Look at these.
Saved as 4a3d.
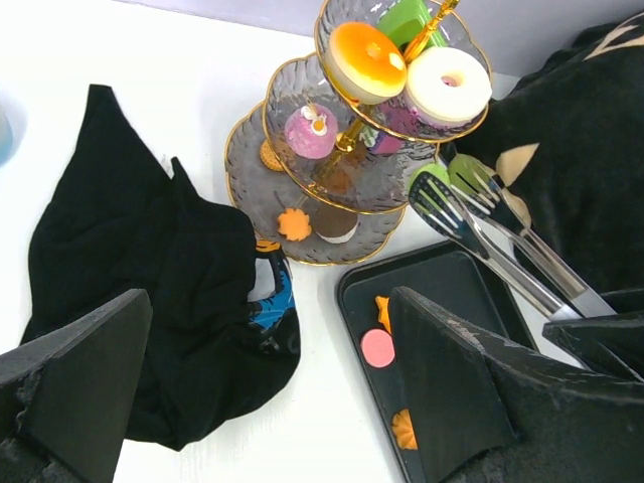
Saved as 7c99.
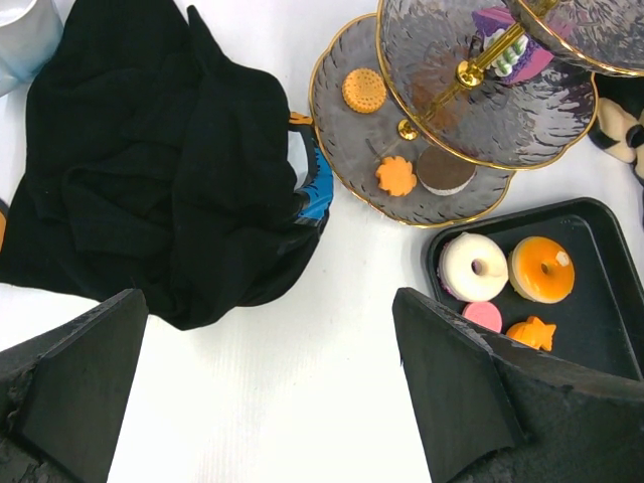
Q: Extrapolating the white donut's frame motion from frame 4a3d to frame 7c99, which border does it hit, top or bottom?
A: bottom
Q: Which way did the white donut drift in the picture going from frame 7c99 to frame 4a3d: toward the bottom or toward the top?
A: toward the top
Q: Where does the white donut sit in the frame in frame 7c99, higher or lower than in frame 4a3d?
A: lower
